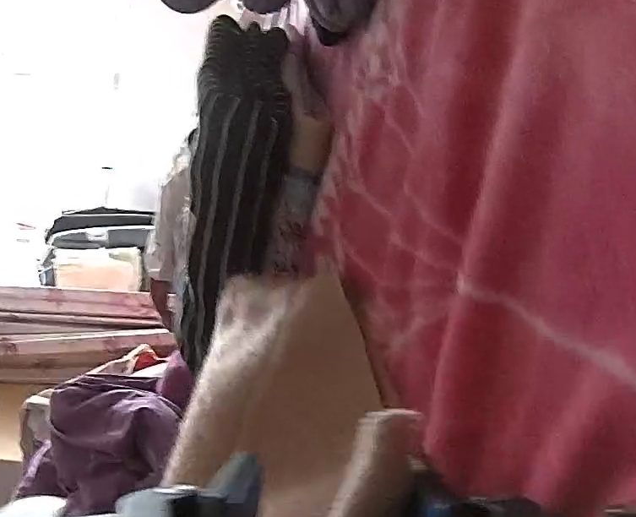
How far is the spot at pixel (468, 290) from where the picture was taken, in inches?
6.9
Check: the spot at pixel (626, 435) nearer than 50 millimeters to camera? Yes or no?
no
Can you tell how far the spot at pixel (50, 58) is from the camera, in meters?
3.133
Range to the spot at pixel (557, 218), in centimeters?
14.0
